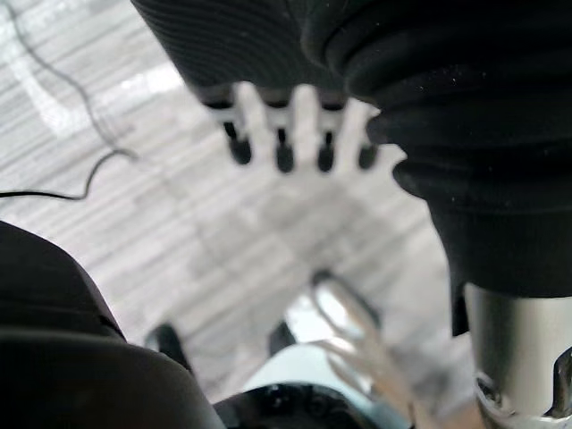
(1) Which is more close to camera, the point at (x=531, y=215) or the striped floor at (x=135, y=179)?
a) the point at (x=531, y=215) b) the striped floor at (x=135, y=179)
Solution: a)
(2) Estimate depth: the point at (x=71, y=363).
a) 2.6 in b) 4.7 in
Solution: a)
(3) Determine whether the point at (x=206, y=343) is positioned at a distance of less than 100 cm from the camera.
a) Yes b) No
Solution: a)
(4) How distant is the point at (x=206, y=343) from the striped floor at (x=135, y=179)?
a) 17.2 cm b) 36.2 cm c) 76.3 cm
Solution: b)
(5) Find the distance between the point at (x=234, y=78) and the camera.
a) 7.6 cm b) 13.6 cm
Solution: a)
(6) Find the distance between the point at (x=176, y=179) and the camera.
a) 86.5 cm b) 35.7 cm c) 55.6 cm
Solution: c)
